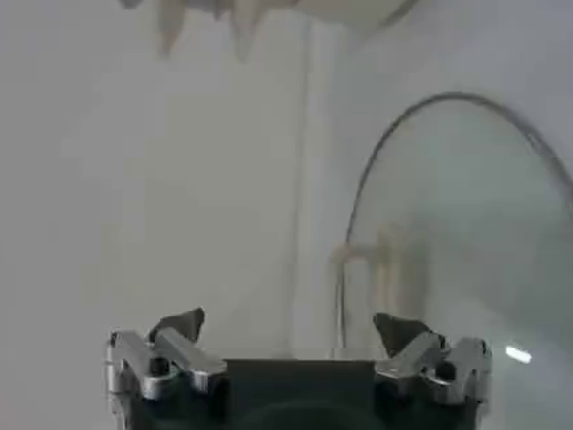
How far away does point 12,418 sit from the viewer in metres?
0.646

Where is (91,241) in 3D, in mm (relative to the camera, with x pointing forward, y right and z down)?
(630, -286, 39)

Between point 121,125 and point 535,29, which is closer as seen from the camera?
point 535,29

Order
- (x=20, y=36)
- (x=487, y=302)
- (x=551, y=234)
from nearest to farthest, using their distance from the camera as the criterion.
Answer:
(x=551, y=234), (x=487, y=302), (x=20, y=36)

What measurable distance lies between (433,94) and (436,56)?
0.083 feet

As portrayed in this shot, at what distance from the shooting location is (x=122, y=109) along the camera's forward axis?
2.013 ft

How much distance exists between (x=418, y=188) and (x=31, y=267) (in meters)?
0.567

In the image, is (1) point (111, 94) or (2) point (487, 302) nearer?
(2) point (487, 302)

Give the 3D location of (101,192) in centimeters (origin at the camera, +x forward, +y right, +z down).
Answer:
(62.4, -26.9, -3.2)

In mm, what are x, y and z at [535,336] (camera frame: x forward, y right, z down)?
(222, 125, 61)

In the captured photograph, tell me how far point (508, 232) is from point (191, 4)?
0.839 feet

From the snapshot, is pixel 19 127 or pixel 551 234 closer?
pixel 551 234

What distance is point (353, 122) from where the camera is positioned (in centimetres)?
44.2

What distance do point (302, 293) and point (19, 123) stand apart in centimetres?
46.2

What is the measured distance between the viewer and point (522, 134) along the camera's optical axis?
0.229m

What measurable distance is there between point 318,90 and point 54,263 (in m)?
0.450

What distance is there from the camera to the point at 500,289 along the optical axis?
0.244 m

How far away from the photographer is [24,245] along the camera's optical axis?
2.022 ft

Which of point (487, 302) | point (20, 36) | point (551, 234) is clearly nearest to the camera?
point (551, 234)

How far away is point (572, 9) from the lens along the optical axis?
203 mm

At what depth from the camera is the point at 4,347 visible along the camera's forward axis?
63.0 cm

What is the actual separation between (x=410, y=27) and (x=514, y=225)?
7.02 inches

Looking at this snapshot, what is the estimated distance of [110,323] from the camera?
651 mm
